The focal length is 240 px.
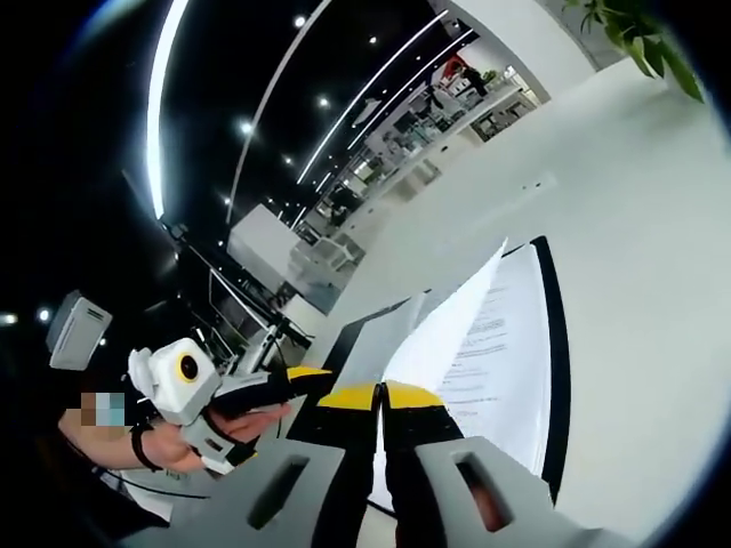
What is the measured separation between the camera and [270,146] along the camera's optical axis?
11.879 ft

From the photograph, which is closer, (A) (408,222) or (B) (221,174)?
(A) (408,222)

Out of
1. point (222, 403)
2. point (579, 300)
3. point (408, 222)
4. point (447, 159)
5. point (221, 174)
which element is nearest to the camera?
point (579, 300)

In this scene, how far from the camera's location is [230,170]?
10.049ft

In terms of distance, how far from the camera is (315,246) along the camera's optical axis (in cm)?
352.2

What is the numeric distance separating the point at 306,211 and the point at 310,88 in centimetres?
282.0

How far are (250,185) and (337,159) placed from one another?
7.120ft

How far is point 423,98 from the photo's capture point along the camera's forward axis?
375.9 cm

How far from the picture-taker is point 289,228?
15.629ft

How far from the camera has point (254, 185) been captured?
13.574 ft

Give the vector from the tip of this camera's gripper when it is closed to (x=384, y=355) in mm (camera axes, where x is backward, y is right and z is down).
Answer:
(-224, 11, 53)

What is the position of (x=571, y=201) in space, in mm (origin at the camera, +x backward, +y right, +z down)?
(-226, 259, -102)

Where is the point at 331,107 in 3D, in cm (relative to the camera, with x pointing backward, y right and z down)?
(-385.0, -84.7, -339.1)

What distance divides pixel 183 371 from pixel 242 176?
4.613 m

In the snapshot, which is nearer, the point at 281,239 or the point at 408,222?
the point at 408,222

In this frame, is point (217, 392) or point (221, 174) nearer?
point (217, 392)

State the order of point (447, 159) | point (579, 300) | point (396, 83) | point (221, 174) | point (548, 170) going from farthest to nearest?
point (396, 83)
point (221, 174)
point (447, 159)
point (548, 170)
point (579, 300)

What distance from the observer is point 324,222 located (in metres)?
5.171

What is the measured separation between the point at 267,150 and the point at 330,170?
6.052ft

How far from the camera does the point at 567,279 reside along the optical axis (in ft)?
0.589

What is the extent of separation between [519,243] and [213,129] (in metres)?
3.517

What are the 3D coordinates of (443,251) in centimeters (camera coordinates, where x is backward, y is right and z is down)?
(-44.6, 13.2, -5.2)

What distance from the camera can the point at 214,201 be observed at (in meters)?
3.313

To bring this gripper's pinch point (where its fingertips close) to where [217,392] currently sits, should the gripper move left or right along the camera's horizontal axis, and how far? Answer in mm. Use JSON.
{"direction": "left", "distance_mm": 163}

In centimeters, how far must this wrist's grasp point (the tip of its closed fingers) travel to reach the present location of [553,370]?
13.5

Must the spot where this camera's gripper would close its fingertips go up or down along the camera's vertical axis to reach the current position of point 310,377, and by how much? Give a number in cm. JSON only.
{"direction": "down", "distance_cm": 3.6}

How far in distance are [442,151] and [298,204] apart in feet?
13.844
